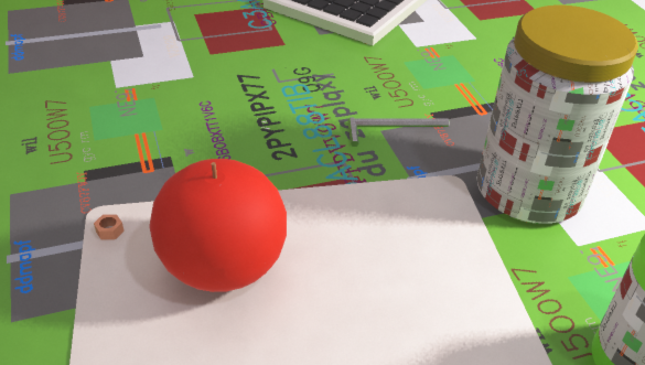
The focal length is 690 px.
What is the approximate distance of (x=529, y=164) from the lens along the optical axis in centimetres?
45.8

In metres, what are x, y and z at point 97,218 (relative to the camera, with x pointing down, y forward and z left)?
(0.025, 0.485, 0.154)

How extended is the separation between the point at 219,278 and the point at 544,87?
227mm

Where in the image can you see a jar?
(555, 111)

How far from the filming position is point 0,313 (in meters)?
0.423

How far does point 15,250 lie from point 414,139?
30.5 centimetres

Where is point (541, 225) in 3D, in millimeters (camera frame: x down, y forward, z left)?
(31, 493, -159)

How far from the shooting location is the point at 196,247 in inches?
15.36

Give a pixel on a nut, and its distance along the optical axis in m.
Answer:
(106, 223), 0.477 m

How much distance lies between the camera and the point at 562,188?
18.31 inches

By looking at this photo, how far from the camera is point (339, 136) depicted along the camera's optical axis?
56.7 cm

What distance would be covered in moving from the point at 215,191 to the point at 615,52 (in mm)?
253

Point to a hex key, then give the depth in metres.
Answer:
(390, 122), 0.576 metres

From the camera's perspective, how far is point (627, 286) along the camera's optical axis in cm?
36.5

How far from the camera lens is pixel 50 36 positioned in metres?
0.671

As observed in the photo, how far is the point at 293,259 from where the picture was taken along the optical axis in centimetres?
46.0

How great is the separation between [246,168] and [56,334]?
0.485 ft
